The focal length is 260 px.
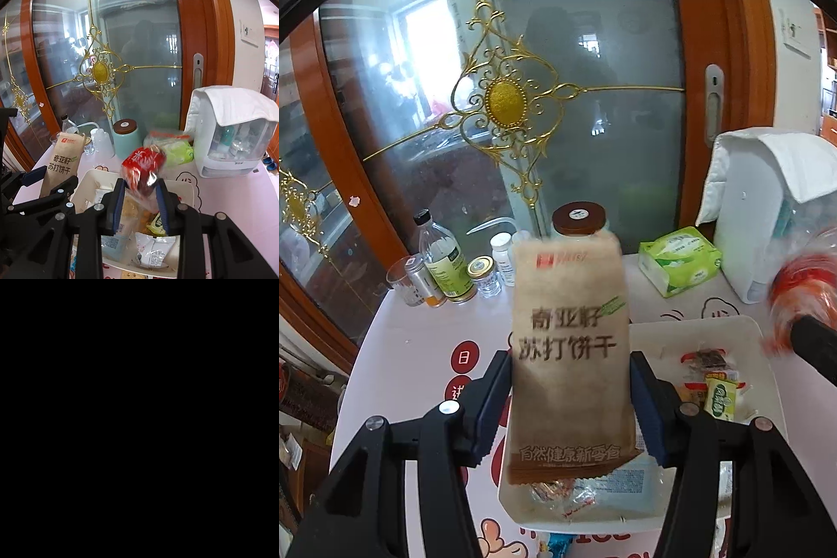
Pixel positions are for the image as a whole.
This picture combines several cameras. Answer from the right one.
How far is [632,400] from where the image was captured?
10.3 centimetres

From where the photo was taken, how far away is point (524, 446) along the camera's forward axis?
99mm

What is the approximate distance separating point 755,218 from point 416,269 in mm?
590

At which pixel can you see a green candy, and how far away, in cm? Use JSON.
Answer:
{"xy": [719, 397], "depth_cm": 24.9}

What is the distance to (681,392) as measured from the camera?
0.284 meters

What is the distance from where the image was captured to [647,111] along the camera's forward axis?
36.5cm

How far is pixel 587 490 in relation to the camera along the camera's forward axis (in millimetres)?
226

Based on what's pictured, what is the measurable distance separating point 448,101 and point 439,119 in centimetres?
3.7

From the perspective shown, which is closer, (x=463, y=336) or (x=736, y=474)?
(x=736, y=474)

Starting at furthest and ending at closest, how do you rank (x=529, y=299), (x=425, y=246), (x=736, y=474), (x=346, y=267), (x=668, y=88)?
(x=346, y=267), (x=425, y=246), (x=668, y=88), (x=529, y=299), (x=736, y=474)

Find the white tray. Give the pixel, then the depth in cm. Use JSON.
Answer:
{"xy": [749, 344], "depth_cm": 28.5}

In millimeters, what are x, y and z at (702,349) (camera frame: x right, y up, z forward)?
(214, -102, 338)

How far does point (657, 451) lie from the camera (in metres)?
0.066

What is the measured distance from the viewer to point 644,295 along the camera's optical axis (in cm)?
45.5

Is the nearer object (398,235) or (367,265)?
(398,235)

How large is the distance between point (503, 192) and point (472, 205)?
0.222 ft

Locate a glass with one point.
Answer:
[405, 285]

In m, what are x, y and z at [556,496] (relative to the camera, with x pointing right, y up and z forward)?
(-0.004, -0.235, 0.215)

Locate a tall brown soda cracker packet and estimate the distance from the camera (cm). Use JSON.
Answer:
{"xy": [572, 344], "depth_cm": 11.7}

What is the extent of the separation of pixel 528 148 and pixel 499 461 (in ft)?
1.595

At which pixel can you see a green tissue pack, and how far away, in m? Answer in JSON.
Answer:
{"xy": [681, 260], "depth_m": 0.412}

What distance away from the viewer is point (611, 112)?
0.371 meters
